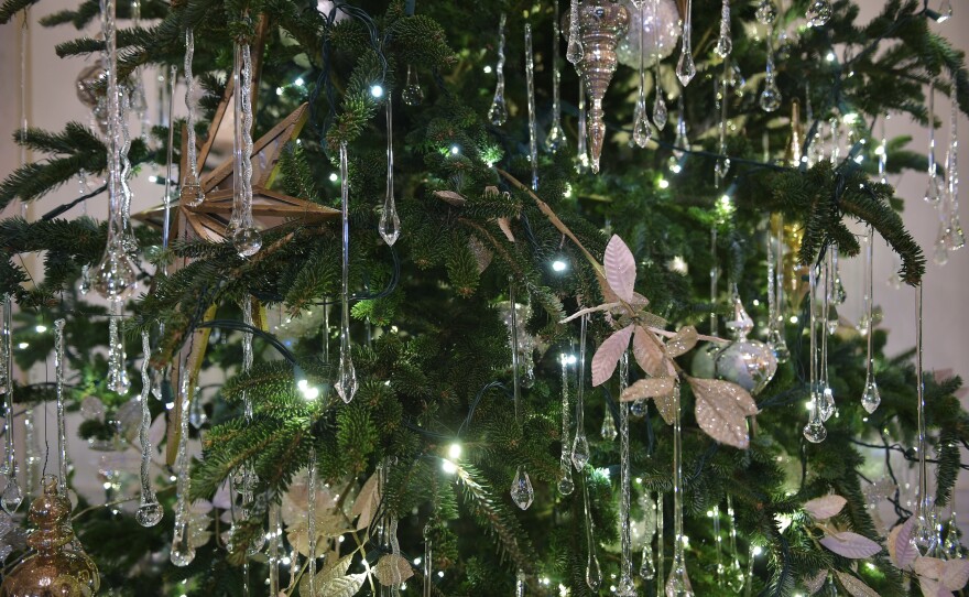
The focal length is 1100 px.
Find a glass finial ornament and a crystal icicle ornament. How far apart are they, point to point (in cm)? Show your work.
Glass finial ornament: at (345, 286), depth ≈ 70.3 cm
Crystal icicle ornament: at (922, 446), depth ≈ 88.7 cm
Gap in the image plane ≈ 45.8 cm
Depth gap = 88.7 − 70.3 = 18.4 cm
Distance = √(gap in the image plane² + depth gap²) = √(45.8² + 18.4²) = 49.4 cm
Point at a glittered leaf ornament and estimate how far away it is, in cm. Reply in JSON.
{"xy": [722, 410], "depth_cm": 66.2}
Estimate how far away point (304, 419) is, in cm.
71.5
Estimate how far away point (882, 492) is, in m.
1.093
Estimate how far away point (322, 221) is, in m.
0.753
